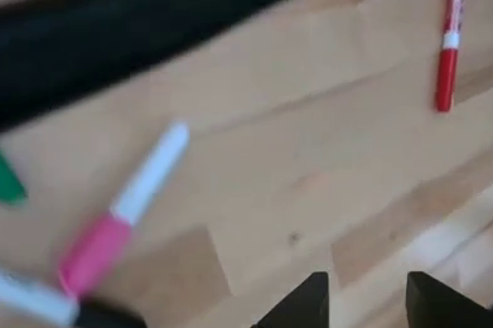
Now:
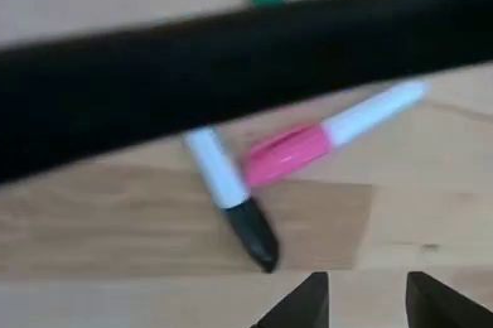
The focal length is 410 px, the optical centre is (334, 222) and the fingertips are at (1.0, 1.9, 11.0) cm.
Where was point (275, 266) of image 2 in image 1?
out of view
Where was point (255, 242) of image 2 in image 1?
out of view
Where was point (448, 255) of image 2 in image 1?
[317, 234]
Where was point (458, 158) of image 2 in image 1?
[268, 158]
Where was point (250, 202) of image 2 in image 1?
[87, 304]
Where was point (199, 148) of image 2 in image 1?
out of view
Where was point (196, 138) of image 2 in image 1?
out of view
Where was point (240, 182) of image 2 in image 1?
[62, 295]
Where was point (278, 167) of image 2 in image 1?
[94, 263]
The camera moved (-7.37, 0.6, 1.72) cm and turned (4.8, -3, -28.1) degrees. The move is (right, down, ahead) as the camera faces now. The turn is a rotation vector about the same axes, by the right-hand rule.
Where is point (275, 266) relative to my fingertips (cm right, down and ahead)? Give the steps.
Match in image 1: out of view, so can't triangulate
Estimated depth ≈ 18.0 cm
Right of the camera = (x - centre x) × depth / focal length = (275 - 334) × 18.0 / 410 = -2.6 cm
Down from the camera = (y - centre y) × depth / focal length = (266 - 222) × 18.0 / 410 = 1.9 cm
From the fingertips = (right, down, depth) - fingertips = (-2.6, 1.9, 18.0) - (1.0, 1.9, 11.0) = (-3.6, 0.0, 7.0) cm
Between the fingers? no
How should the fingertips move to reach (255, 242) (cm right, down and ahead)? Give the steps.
Match in image 1: out of view, so can't triangulate
Estimated depth ≈ 16.9 cm
Right of the camera = (x - centre x) × depth / focal length = (255 - 334) × 16.9 / 410 = -3.3 cm
Down from the camera = (y - centre y) × depth / focal length = (242 - 222) × 16.9 / 410 = 0.8 cm
From the fingertips = (right, down, depth) - fingertips = (-3.3, 0.8, 16.9) - (1.0, 1.9, 11.0) = (-4.3, -1.1, 5.9) cm
Between the fingers? no
